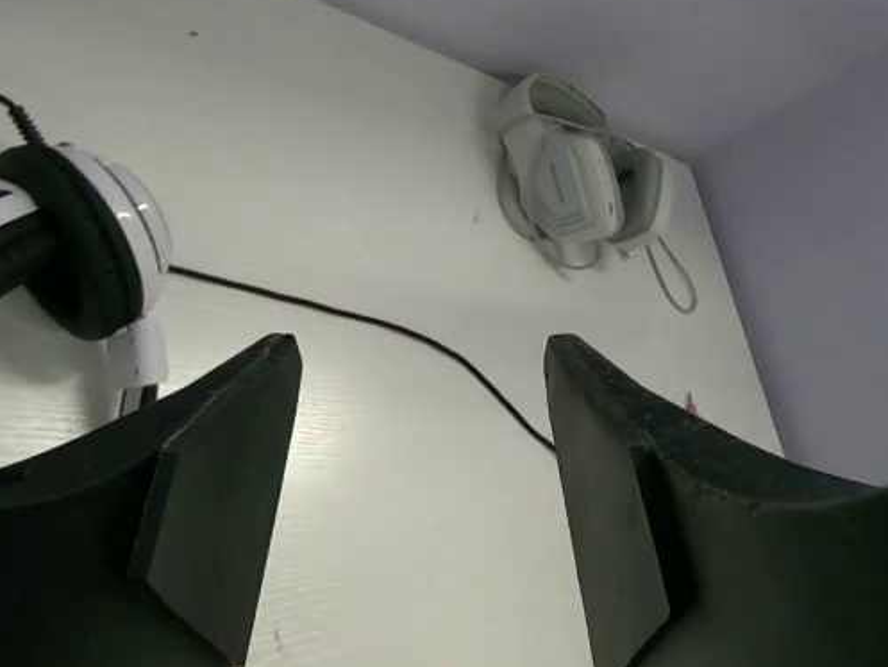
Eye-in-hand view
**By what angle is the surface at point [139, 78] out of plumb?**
about 90 degrees

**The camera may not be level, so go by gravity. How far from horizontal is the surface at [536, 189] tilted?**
about 87 degrees

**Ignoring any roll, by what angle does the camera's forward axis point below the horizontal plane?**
about 45 degrees

